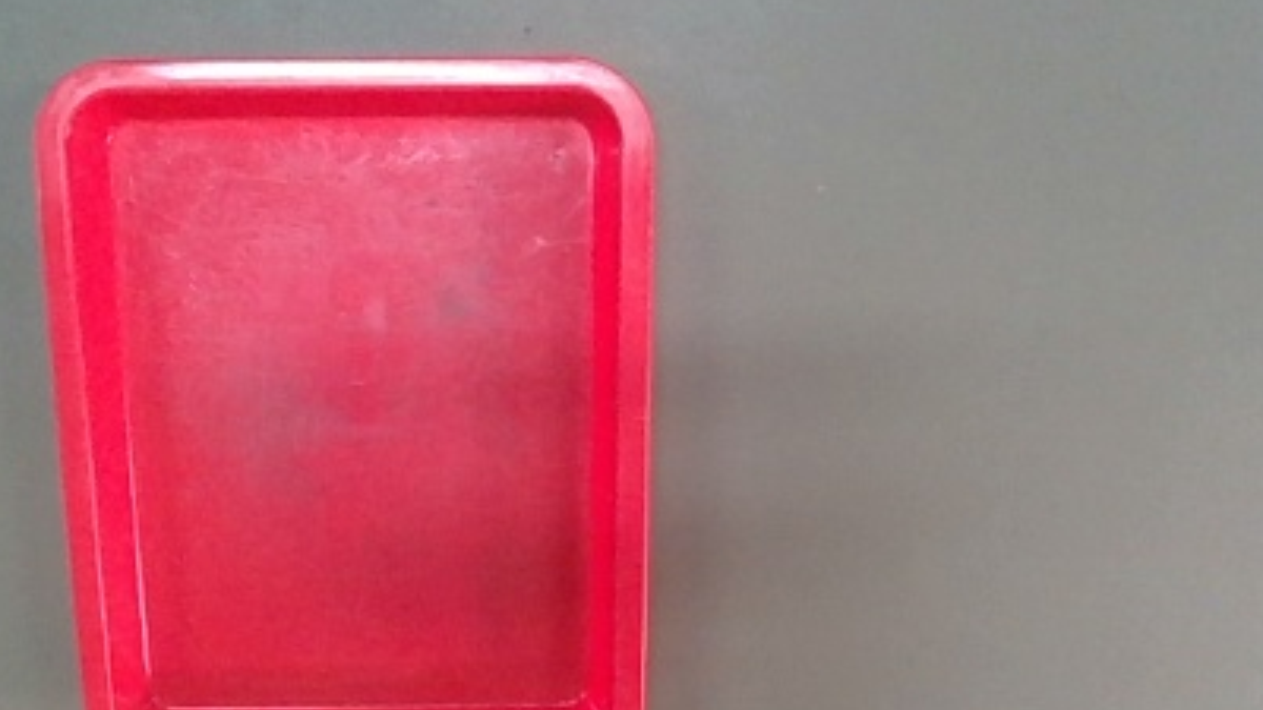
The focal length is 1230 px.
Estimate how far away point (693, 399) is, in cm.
57.6
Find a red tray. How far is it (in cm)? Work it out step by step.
Pixel: (348, 291)
Edge pixels: (61, 419), (645, 419)
Span in the image = 645 - 61 = 584 px
Physical span ~ 26.1 cm
Depth = focal length * physical span / span in the image = 1230 * 26.1 / 584 = 55.0 cm
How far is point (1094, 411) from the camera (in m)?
0.58
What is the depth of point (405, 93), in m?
0.53
